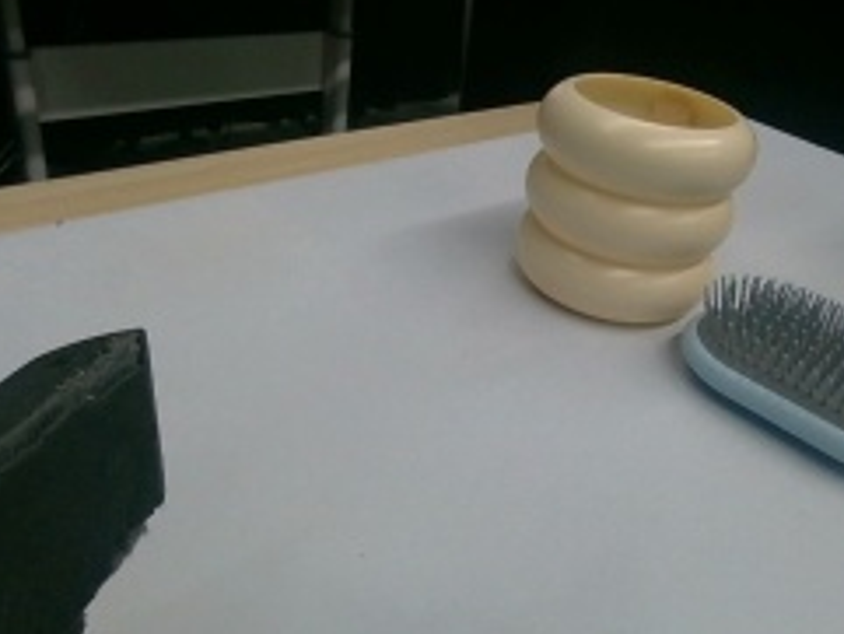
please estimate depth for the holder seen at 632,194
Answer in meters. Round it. 0.33 m
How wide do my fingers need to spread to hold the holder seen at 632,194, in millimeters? 96 mm
